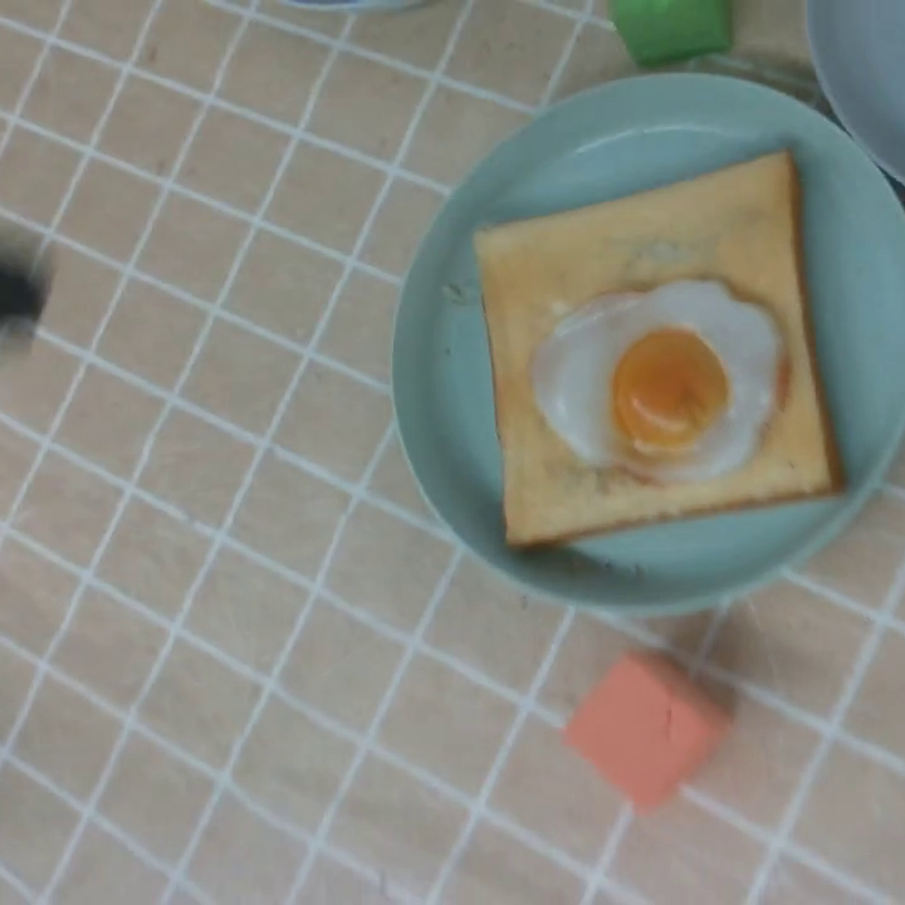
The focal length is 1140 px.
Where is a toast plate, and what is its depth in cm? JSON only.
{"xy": [641, 133], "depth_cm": 40.6}
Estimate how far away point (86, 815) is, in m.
0.442
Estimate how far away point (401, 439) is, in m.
0.401
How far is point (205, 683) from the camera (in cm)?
43.5
